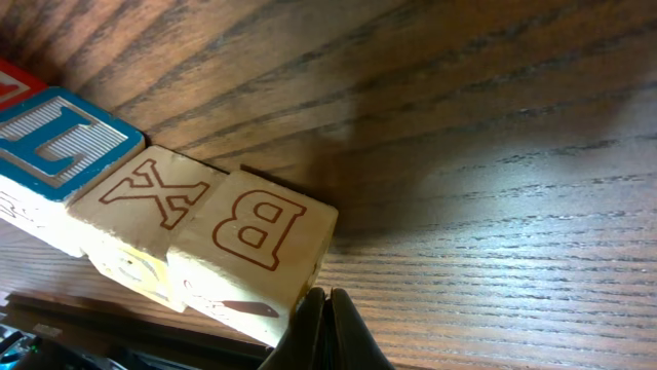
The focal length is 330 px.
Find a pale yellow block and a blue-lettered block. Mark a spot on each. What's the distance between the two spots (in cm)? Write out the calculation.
Pale yellow block: at (247, 251), depth ≈ 7.7 cm
Blue-lettered block: at (67, 143), depth ≈ 8.8 cm
Difference across the image ≈ 5.7 cm
Depth difference = 8.8 − 7.7 = 1.1 cm
Straight-line distance = √(difference across the image² + depth difference²) = √(5.7² + 1.1²) = 5.8 cm
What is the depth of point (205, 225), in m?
0.079
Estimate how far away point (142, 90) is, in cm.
8.6
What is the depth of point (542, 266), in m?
0.079
